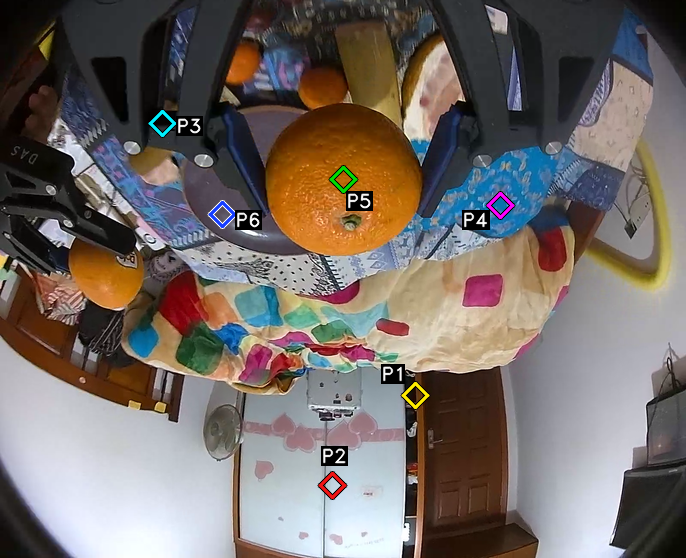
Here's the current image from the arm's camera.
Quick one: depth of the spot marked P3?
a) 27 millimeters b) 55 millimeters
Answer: b
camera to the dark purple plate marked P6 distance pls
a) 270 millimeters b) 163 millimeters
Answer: a
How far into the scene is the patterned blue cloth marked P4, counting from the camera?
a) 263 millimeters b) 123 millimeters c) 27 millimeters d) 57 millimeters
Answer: a
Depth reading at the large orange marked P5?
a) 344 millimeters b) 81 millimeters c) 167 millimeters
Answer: b
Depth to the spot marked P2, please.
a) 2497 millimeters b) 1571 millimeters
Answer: b
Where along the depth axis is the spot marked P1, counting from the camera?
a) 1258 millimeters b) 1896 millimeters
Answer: b
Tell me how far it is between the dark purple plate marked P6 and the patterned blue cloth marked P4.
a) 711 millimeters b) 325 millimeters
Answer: b
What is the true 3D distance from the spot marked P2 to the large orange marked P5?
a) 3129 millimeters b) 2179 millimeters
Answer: b
